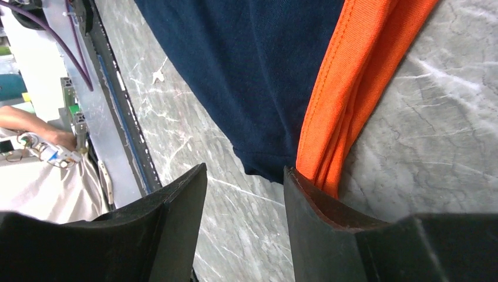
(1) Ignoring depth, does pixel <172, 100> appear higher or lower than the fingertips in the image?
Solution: Higher
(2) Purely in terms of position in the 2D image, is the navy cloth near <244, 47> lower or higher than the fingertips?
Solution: Higher
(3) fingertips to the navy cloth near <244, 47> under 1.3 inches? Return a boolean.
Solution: False
